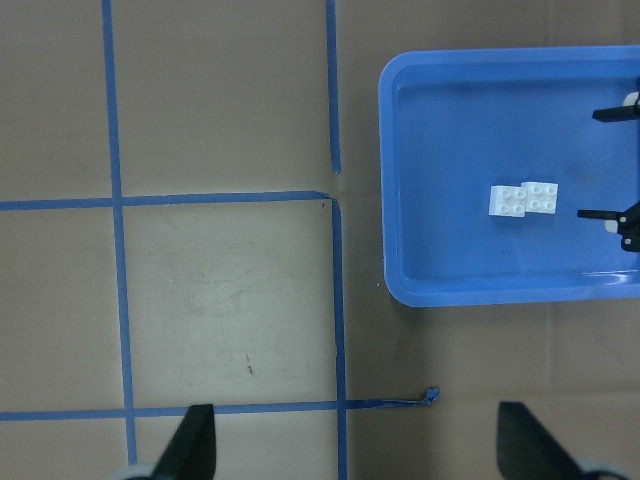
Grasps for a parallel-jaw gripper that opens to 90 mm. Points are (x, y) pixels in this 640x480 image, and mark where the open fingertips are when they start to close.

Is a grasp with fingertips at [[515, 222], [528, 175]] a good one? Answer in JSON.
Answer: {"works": true}

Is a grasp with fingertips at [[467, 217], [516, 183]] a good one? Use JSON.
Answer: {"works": false, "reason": "finger_hits_object"}

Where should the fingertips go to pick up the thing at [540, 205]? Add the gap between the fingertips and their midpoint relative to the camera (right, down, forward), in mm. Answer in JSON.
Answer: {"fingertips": [[518, 226], [520, 173]], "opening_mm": 58, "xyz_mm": [216, -44, 512]}

